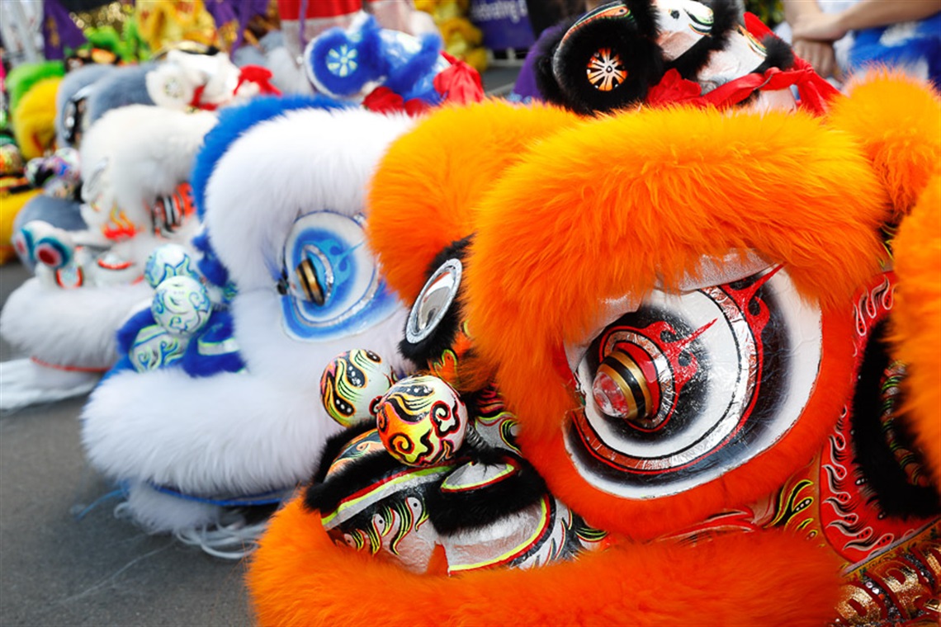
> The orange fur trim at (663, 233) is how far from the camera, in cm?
87.5 cm
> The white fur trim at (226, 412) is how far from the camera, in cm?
149.8 cm
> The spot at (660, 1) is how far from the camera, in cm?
106.8 cm
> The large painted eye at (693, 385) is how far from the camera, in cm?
90.7 cm
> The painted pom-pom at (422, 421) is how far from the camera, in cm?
95.2 cm
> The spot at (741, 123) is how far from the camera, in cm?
90.3 cm
